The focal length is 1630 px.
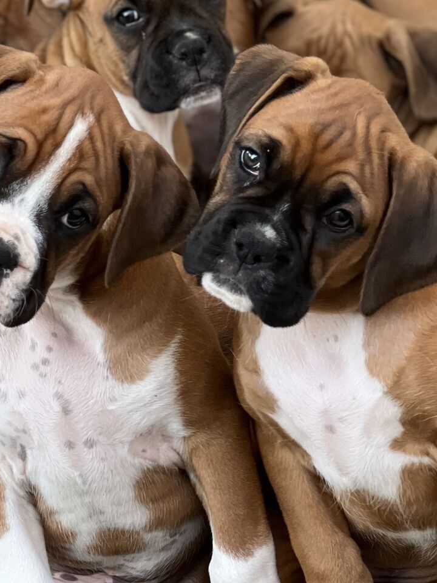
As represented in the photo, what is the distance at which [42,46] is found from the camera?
3.67m

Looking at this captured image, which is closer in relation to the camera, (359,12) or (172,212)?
(172,212)

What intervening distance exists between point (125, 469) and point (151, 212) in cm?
49

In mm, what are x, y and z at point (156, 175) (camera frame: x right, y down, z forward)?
(-98, -185, 2600)

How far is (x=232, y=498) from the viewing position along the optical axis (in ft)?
9.13

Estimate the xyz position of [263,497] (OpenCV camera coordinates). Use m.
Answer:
(0.08, 0.37, 2.94)

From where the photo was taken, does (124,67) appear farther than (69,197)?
Yes

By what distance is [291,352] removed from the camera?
269 cm

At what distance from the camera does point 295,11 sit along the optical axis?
3699 millimetres

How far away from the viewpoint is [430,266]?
2490 mm

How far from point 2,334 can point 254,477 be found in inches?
19.7

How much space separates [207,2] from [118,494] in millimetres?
1120

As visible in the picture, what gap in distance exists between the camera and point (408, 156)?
253 cm

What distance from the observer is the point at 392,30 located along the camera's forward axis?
3631 millimetres

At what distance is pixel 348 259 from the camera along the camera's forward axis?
2543 mm

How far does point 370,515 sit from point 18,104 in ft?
3.03

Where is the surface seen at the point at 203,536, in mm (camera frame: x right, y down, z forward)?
(-29, 457, 3035)

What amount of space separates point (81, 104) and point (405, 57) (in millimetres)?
1231

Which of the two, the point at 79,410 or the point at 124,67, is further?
the point at 124,67

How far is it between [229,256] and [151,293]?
35cm

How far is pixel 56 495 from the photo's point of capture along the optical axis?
9.32 ft
